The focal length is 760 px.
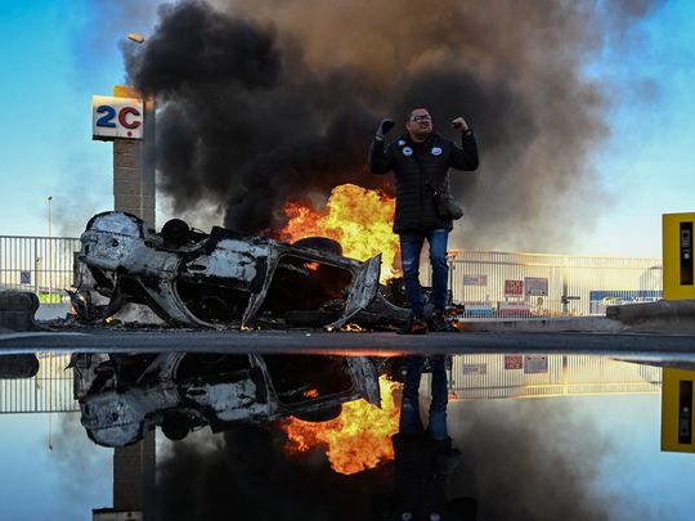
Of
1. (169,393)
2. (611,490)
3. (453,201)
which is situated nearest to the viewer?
(611,490)

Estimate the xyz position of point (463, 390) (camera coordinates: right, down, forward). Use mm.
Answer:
(485, 541, 3136)

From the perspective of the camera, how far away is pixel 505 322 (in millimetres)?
20978

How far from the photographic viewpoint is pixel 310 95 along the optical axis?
26.9 m

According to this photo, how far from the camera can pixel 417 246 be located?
8697 mm

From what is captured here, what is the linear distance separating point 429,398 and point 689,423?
905 mm

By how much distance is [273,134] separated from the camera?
26520mm

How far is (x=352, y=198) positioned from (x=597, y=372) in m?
14.2

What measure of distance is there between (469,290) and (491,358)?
20.7 metres

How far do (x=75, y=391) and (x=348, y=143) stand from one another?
21.1 meters

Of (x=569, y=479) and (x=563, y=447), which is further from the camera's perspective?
(x=563, y=447)

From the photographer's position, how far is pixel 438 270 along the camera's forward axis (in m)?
8.55

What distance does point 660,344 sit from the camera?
5.84 m

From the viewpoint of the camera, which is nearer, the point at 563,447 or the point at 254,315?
the point at 563,447

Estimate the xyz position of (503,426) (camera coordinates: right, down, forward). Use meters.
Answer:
(0.45, 0.48, 2.17)

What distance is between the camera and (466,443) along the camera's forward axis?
1839 mm

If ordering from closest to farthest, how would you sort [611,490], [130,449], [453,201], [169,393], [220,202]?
[611,490] < [130,449] < [169,393] < [453,201] < [220,202]

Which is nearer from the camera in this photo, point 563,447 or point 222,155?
point 563,447

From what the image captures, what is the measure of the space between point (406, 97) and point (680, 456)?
25.2m

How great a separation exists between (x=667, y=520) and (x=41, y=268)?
75.2 feet

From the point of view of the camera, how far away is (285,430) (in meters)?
2.04

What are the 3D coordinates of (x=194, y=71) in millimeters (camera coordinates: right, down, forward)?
(-5551, -6895, 27757)

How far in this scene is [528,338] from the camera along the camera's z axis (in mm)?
6802
